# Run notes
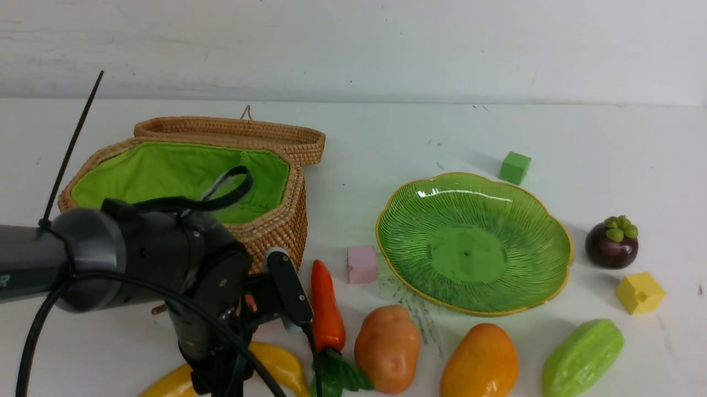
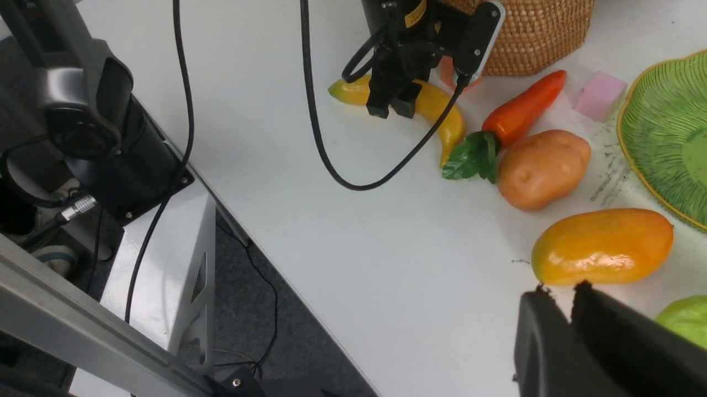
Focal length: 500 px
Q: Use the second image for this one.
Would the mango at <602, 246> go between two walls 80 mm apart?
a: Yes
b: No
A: a: Yes
